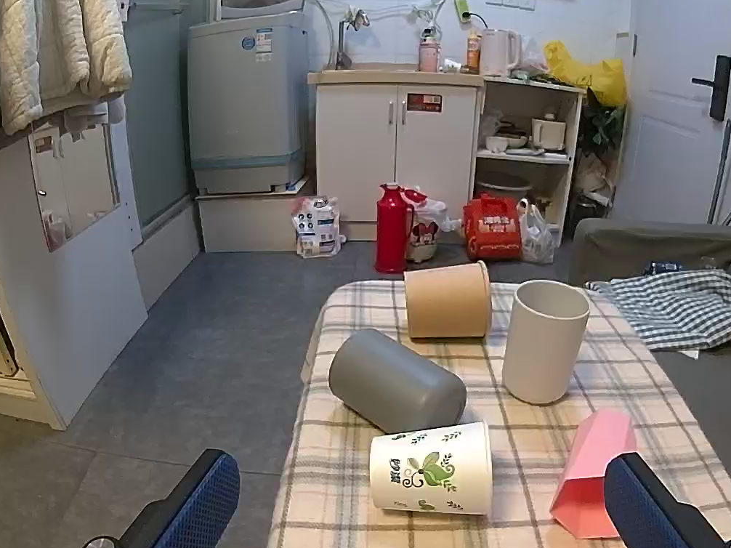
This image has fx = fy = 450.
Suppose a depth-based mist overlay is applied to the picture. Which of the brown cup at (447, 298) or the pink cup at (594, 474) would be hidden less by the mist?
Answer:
the pink cup
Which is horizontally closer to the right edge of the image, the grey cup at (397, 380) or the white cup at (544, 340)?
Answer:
the white cup
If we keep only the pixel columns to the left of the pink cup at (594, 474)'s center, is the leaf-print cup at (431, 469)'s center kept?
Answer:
yes
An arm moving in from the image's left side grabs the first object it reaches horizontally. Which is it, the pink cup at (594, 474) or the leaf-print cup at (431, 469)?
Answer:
the leaf-print cup
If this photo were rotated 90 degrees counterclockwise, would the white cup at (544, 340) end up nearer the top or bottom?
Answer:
top
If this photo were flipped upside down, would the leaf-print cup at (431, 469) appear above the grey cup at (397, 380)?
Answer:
yes
